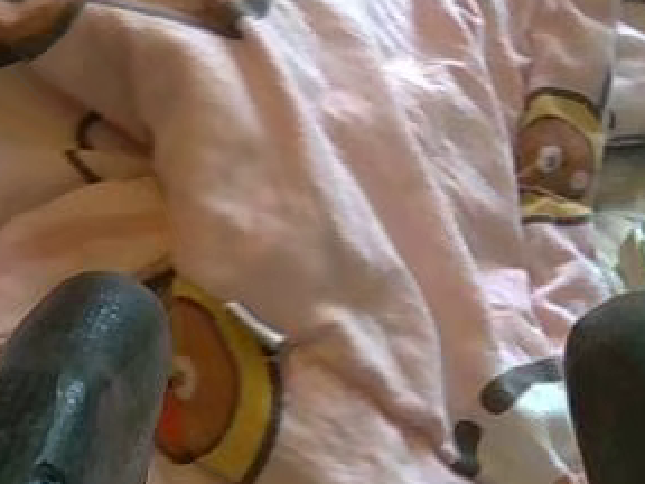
(1) From the camera, how far is the blanket at <321, 84>?
Solution: 0.343 m
(2) From the camera, how far is pixel <312, 305>?
Solution: 0.288 m
(3) From the camera, how far is pixel <287, 30>?
Solution: 0.346 m
(4) From the camera, how far is pixel <422, 220>?
Solution: 0.333 m
(5) From the camera, how far is pixel <115, 299>?
Solution: 0.097 m
